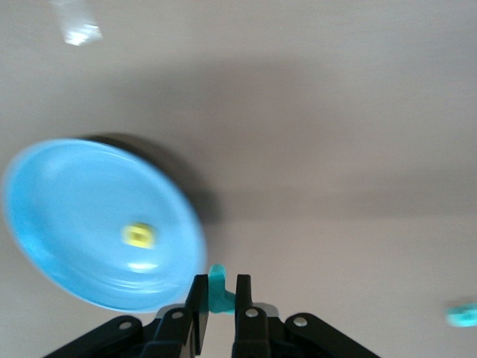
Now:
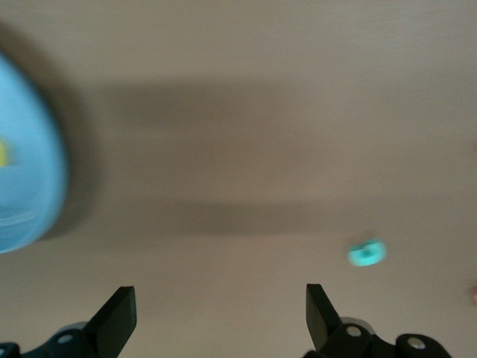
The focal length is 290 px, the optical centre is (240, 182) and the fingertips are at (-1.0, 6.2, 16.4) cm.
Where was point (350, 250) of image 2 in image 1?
[448, 313]
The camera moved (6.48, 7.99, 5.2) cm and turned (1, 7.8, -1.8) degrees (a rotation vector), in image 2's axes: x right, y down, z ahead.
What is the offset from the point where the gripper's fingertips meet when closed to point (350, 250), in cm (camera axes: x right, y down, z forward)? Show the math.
Same point in image 1: (448, 313)
Lens distortion: small
With the camera's turn undone = (448, 313) rotated by (-1, -7.8, 1.8) degrees = (391, 314)
Disparity in y = 314 - 250 = 64 px
Pixels from centre = 314 - 182 = 132 px
Depth = (focal length · move down - pixels from centre · move ahead) / disparity = (290 · 7.99 - 132 · 5.2) / 64 = (2317.1 - 686.4) / 64 = 1630.7 / 64 = 25.5 cm
Right of the camera = (x - centre x) · depth / focal length = (350 - 240) · 25.5 / 290 = 9.7 cm
Down from the camera = (y - centre y) · depth / focal length = (250 - 182) · 25.5 / 290 = 6.0 cm
Offset = (right, down, depth) - fingertips = (9.7, 6.0, 25.5) - (-1.0, 6.2, 16.4) = (10.7, -0.2, 9.1) cm
If I closed now, would that point be between the fingertips? no
